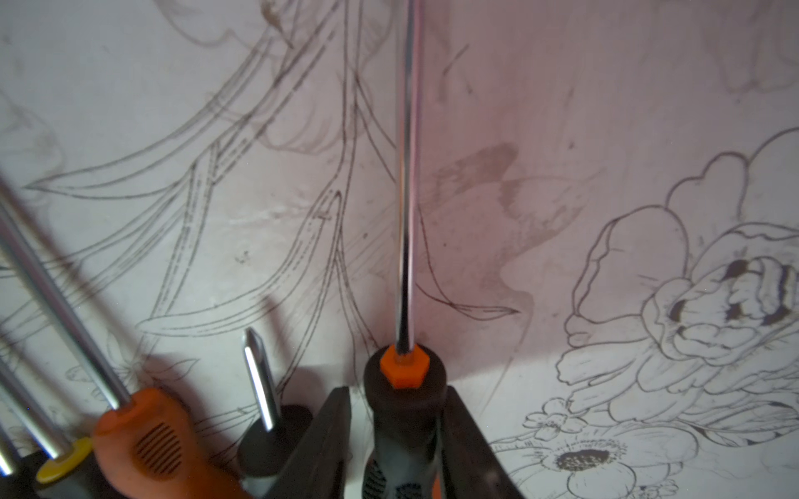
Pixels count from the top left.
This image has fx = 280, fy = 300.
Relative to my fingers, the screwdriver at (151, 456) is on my left.
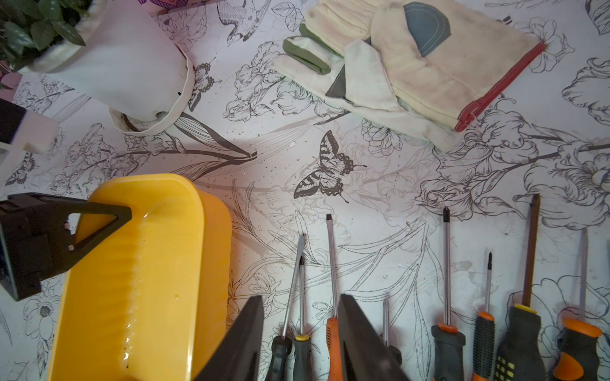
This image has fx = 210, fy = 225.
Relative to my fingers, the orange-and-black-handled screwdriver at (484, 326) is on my right.
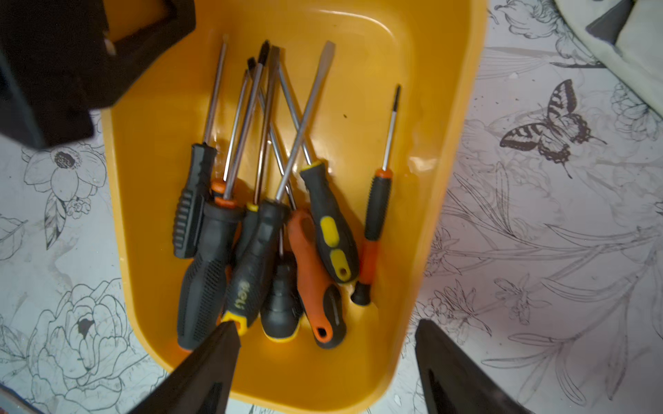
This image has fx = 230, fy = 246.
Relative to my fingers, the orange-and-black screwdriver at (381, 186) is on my right.
